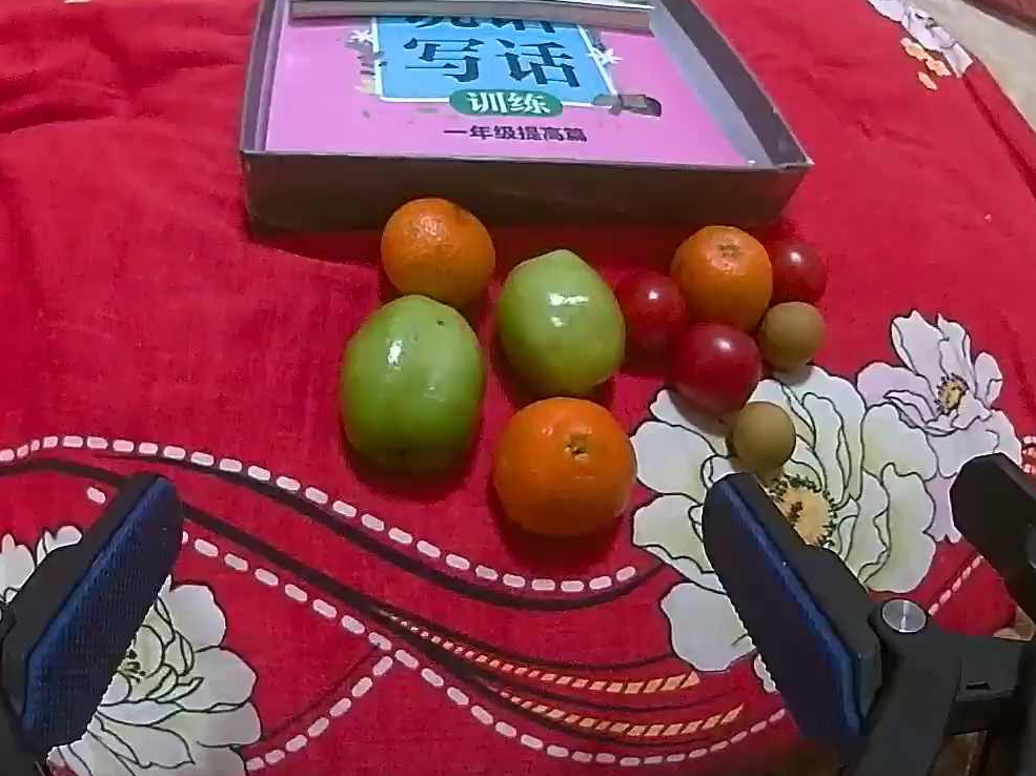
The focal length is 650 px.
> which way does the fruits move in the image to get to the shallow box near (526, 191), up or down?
Up
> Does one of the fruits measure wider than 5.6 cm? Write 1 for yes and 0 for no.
0
